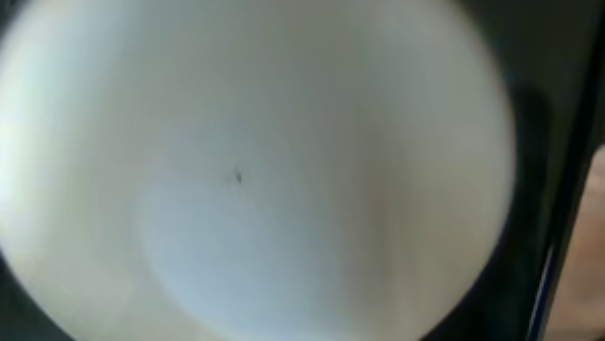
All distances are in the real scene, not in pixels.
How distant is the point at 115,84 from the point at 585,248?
29.2 centimetres

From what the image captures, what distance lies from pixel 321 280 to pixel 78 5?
0.039 meters

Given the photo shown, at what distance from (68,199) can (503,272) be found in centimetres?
5.0

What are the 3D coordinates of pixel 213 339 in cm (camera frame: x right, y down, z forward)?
(-1.1, 2.0, 7.8)

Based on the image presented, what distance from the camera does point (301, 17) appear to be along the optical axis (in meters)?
0.064

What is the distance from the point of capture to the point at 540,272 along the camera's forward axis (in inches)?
3.10

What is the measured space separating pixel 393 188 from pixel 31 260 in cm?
4.1

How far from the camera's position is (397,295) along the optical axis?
7.7cm

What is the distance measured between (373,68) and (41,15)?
0.032 metres

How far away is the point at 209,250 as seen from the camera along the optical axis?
0.073 metres

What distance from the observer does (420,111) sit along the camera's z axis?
0.069 m

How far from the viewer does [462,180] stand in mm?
72

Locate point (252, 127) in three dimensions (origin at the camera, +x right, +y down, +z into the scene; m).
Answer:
(-0.005, -0.004, 0.068)

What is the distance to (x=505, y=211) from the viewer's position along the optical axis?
0.074 meters

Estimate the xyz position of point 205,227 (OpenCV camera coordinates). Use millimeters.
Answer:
(-11, 6, 72)

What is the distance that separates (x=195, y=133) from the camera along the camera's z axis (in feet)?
0.223

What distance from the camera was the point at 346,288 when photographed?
76 millimetres
